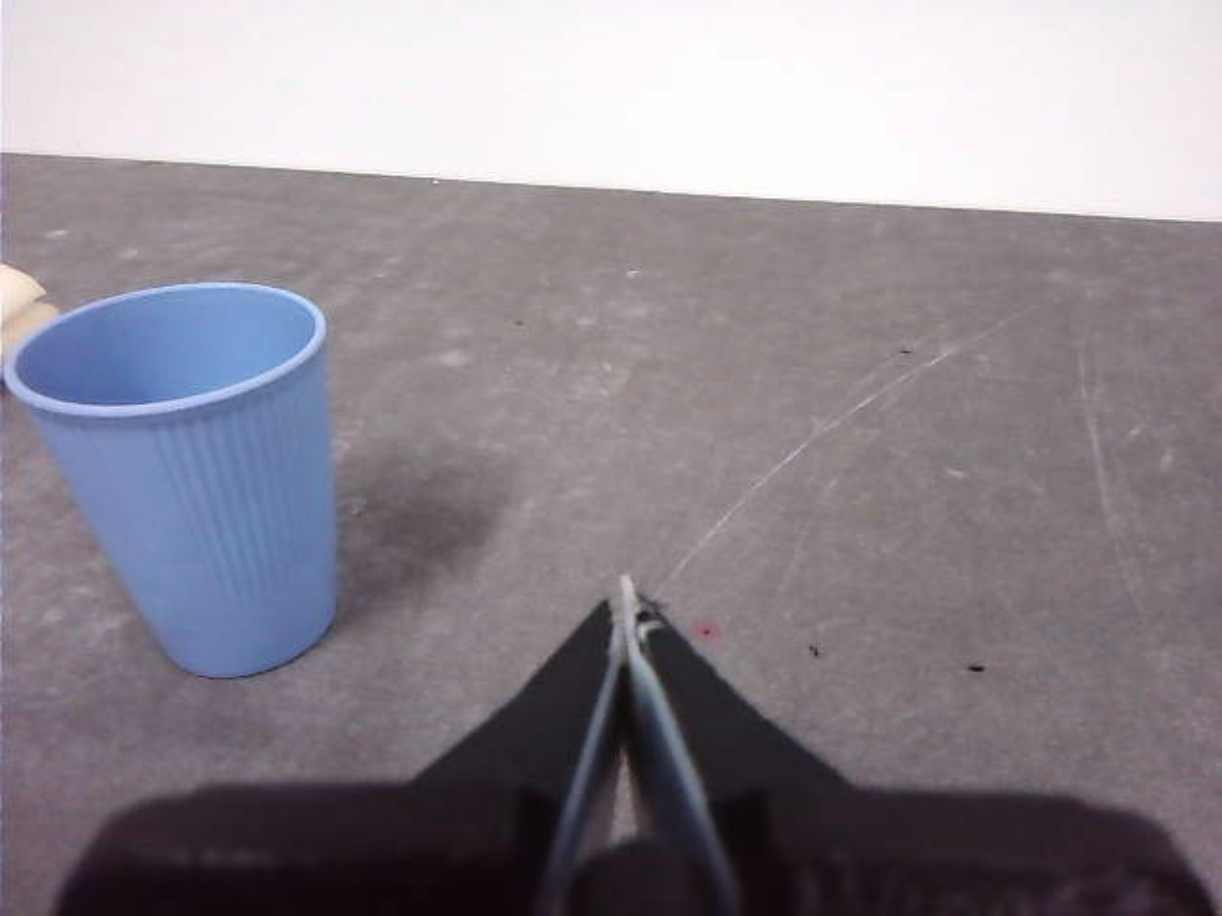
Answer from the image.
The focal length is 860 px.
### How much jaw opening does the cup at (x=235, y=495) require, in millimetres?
That'd be about 73 millimetres.

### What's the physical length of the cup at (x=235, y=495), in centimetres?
Probably 12.1 centimetres.

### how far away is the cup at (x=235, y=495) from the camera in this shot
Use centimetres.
I'd estimate 23.0 centimetres.

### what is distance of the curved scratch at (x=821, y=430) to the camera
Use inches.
I'd estimate 16.2 inches.

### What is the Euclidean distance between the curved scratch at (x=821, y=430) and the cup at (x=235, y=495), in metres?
Estimated: 0.268 metres.

